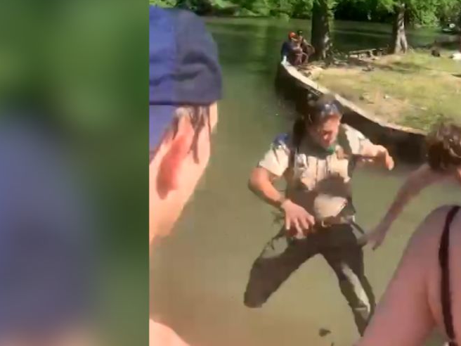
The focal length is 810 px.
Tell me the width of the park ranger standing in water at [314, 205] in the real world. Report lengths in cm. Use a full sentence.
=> Measured across, the park ranger standing in water at [314, 205] comes to 54 centimeters.
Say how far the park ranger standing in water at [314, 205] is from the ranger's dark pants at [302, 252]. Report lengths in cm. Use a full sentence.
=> A straight line from the park ranger standing in water at [314, 205] to the ranger's dark pants at [302, 252] would be 24 centimeters long.
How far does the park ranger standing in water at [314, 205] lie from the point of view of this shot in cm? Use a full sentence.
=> The park ranger standing in water at [314, 205] sits 416 centimeters from the camera.
